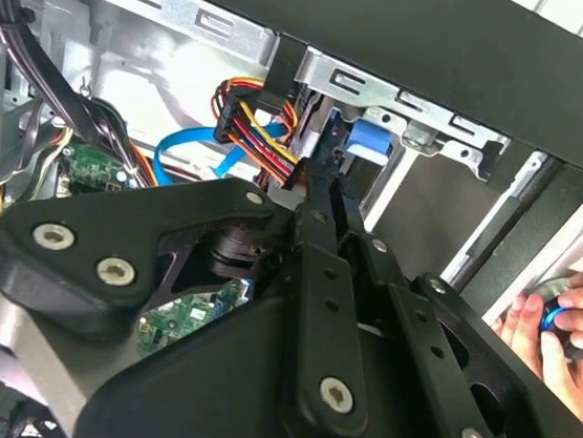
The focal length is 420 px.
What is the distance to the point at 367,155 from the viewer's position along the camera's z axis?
16.3cm

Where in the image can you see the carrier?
[365,143]

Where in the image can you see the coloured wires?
[250,122]

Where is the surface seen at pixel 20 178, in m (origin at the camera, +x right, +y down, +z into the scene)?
(-0.217, -0.033, 0.331)

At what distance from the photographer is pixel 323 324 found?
76mm

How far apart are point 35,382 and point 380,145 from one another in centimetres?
13.4

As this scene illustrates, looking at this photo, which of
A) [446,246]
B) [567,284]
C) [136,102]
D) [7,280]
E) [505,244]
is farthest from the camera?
[567,284]

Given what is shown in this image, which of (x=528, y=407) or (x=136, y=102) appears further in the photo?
(x=136, y=102)

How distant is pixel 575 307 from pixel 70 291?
1.383ft

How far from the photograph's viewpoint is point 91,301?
6.3 cm

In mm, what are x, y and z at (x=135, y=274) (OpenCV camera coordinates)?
(-26, 9, 70)

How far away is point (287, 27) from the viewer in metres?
0.129

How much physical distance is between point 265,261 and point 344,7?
0.081 m

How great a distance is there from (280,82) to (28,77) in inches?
4.70

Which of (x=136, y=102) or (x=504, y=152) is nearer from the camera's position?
(x=504, y=152)

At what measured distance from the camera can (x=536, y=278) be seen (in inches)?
15.86

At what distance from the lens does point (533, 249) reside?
0.554ft

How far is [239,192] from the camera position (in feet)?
0.355

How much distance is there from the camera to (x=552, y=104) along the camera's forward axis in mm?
140
